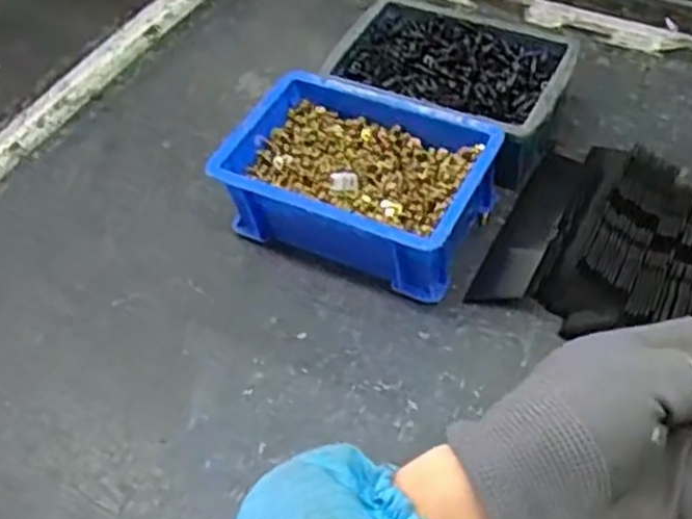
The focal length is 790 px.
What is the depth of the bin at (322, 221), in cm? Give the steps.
Endpoints: (240, 122), (486, 214)
Physical size ~ 15.3 cm
Size in the image = sqrt((486 - 240)**2 + (214 - 122)**2) = 263 px
Depth = focal length * physical size / size in the image = 790 * 15.3 / 263 = 46.0 cm
